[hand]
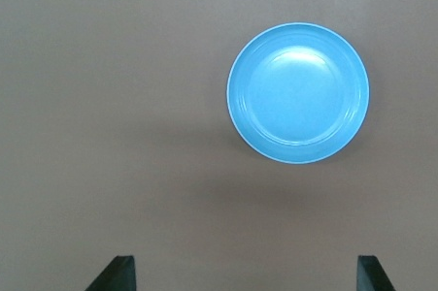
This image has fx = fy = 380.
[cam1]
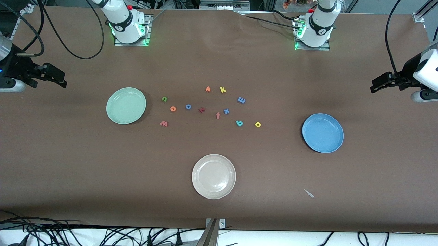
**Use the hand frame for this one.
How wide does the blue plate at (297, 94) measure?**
Approximately 19.8 centimetres.

